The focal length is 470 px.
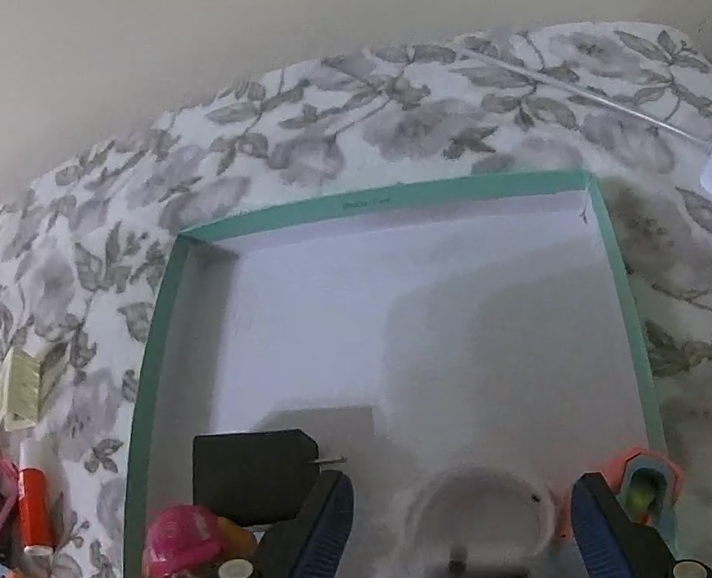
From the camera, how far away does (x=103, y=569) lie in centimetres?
20.5

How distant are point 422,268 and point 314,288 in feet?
0.188

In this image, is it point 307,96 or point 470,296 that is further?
point 307,96

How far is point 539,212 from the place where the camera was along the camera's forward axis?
0.233m

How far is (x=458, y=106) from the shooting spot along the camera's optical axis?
0.993 feet

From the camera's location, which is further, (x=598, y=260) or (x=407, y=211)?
(x=407, y=211)

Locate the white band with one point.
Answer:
(484, 525)

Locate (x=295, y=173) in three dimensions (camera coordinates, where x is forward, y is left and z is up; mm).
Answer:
(306, 42, 76)

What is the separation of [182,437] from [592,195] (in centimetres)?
24.2

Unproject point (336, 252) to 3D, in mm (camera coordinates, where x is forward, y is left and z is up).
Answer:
(256, 11, 20)

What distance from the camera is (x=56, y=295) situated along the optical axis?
1.084 ft

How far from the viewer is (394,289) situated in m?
0.234

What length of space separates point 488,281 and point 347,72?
236 mm

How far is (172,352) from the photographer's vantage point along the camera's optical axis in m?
0.243

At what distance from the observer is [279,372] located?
9.04 inches

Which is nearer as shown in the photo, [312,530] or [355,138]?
[312,530]

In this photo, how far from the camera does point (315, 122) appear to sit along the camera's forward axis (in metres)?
0.333

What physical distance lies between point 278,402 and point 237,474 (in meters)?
0.050
